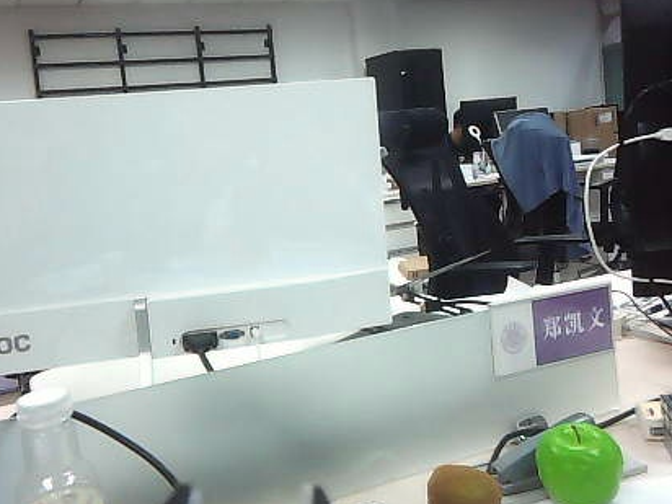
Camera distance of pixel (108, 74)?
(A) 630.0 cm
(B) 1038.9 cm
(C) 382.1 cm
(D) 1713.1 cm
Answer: (A) 630.0 cm
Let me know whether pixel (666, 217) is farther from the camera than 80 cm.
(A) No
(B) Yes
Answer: (B) Yes
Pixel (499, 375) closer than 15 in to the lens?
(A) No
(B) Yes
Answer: (A) No
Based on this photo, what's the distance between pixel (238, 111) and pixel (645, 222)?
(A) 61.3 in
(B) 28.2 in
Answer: (B) 28.2 in
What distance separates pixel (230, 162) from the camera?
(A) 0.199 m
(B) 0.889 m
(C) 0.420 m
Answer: (B) 0.889 m
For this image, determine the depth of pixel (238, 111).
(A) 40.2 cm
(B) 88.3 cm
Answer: (B) 88.3 cm
